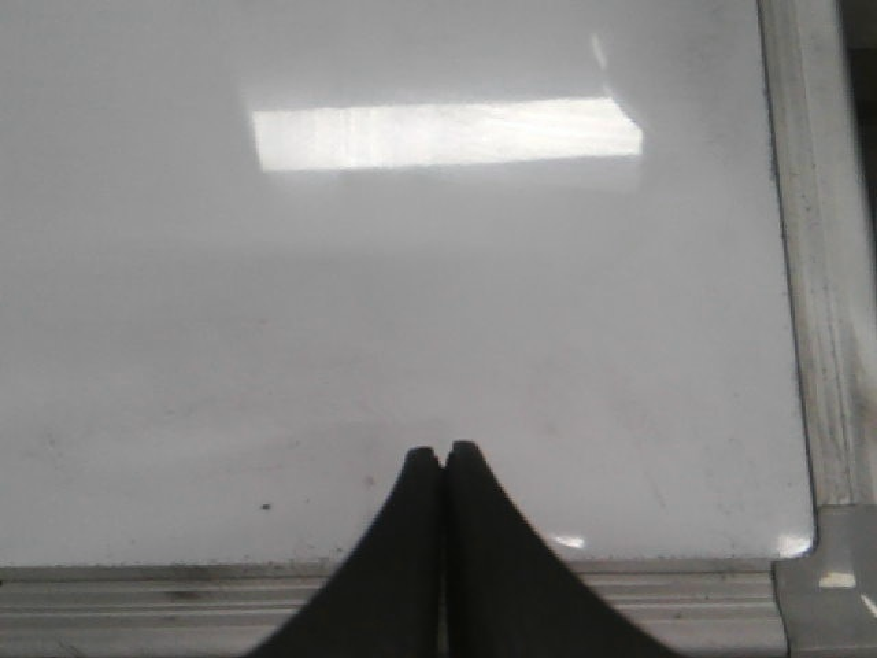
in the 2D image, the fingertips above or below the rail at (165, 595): above
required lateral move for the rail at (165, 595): left
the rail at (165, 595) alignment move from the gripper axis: left by 6.7 centimeters / down by 4.9 centimeters
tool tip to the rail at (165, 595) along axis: 3.1 centimeters
